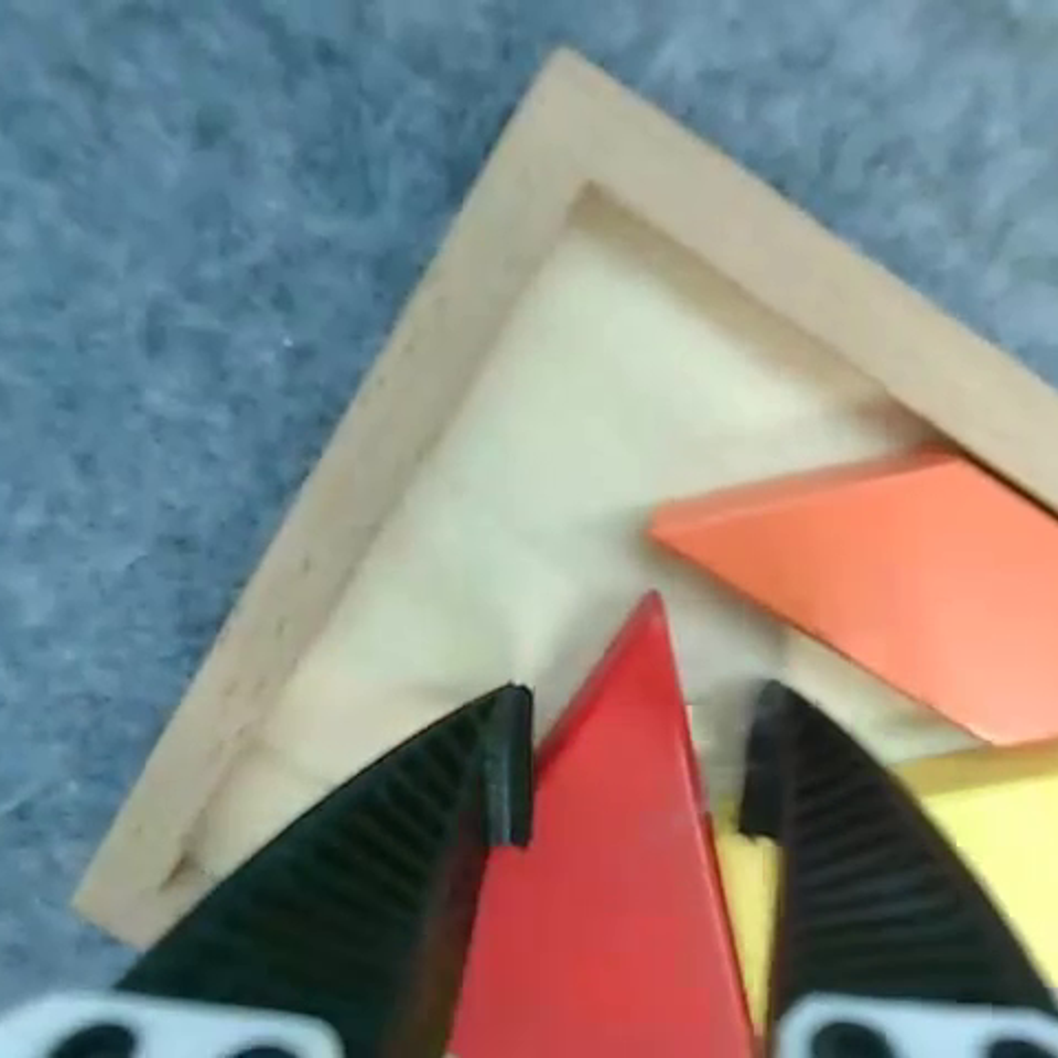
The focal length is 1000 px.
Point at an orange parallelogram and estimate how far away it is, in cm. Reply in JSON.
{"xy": [944, 598], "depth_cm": 12.3}
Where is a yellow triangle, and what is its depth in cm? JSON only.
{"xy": [1032, 818], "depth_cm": 13.0}
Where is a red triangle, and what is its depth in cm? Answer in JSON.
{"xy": [602, 884], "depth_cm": 13.4}
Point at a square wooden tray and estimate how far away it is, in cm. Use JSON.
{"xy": [366, 514], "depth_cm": 12.7}
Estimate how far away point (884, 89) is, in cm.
11.3
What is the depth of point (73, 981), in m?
0.16
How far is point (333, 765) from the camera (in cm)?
14.2
